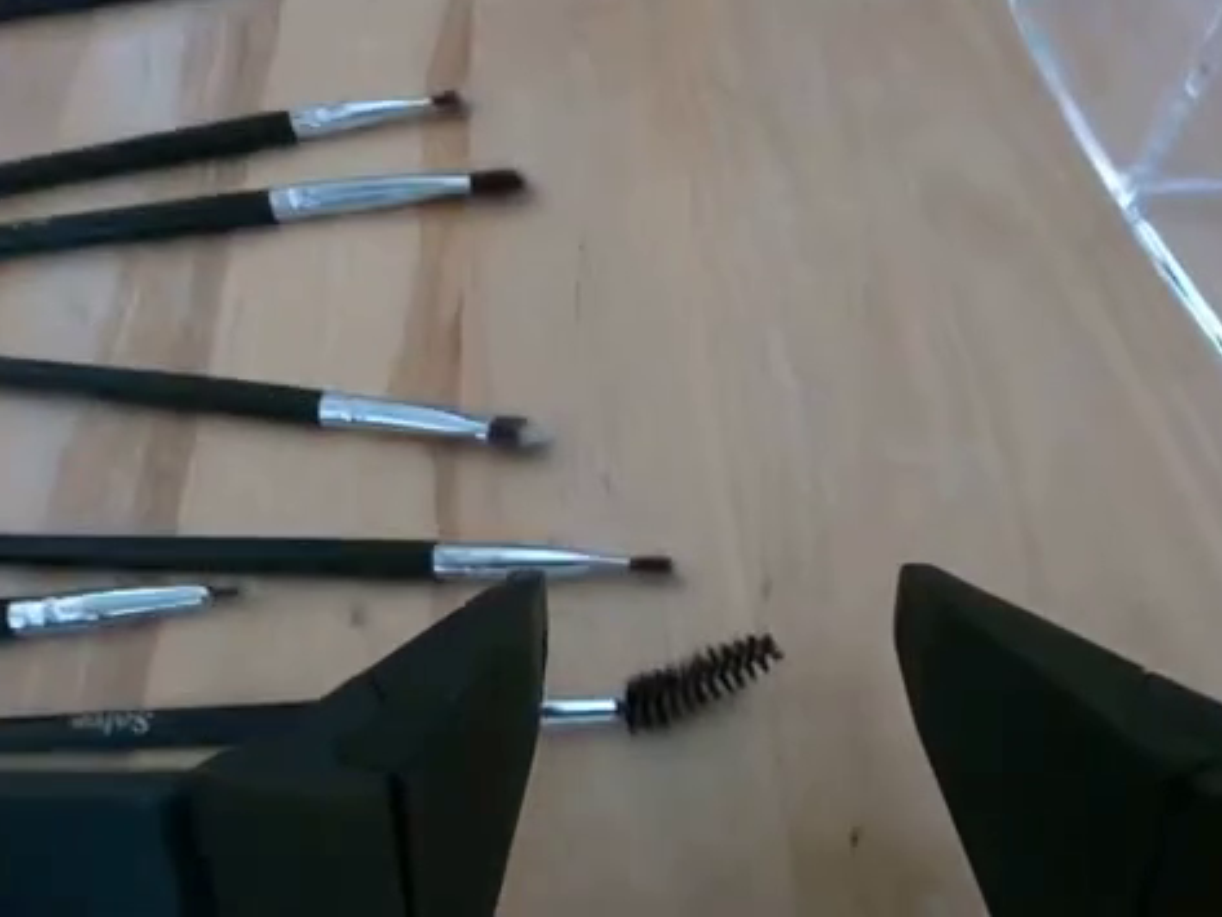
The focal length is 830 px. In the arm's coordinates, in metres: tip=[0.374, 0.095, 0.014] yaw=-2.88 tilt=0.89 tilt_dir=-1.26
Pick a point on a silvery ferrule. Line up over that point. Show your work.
Silvery ferrule: pixel (386, 417)
Spot straight below the gripper: (712, 640)
Offset right in the picture ≈ -0.054 m
Offset up in the picture ≈ 0.038 m
Picture right, in the arm's axes = (cos(yaw), sin(yaw)) = (cos(-2.88), sin(-2.88)) = (-0.966, -0.259)
Picture up, in the arm's axes = (-sin(yaw), cos(yaw)) = (0.259, -0.966)
Move = offset right × picture right + offset up × picture up = -0.054 × (-0.966, -0.259) + 0.038 × (0.259, -0.966) = (0.062, -0.023) m
Target = tip + move = (0.374, 0.095) + (0.062, -0.023) = (0.436, 0.072) m
Length of the move = √(0.062² + (-0.023)²) = 0.066 m
Lined up before the move (within 0.02 m)? 0.066 ≥ 0.02, so no
